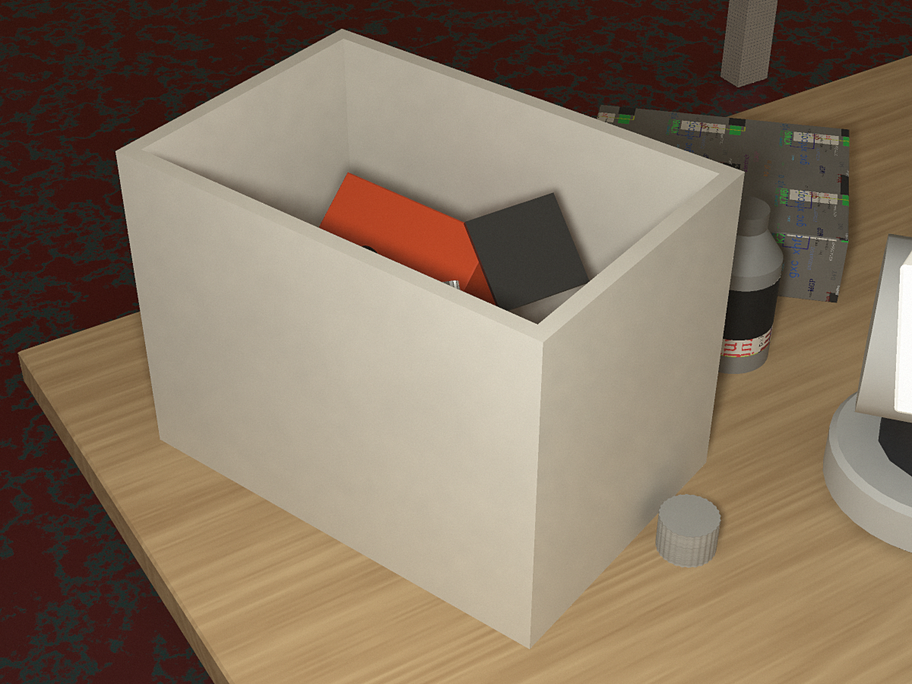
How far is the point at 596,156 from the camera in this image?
0.915 m

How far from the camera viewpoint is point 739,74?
3.184 metres

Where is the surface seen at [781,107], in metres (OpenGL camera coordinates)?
(0.293, 0.211, -1.380)

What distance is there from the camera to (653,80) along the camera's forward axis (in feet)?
10.609

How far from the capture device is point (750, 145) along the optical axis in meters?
1.214

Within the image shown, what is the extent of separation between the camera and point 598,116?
1.251 m

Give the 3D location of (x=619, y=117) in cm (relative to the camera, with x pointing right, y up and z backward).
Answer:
(13.4, 18.3, -125.0)

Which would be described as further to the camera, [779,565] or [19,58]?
[19,58]

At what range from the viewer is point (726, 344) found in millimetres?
1059

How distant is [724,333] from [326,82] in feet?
1.049

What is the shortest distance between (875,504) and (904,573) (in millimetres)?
44

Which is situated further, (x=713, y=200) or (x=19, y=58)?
(x=19, y=58)

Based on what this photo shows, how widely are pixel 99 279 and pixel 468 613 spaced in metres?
1.886

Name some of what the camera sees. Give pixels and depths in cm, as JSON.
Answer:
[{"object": "cap", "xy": [688, 530], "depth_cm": 91.3}]

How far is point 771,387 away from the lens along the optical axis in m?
1.062

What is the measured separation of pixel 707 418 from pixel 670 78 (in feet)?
7.769

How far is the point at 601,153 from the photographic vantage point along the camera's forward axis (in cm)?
91.2

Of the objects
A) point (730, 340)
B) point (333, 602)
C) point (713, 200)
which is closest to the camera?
point (713, 200)
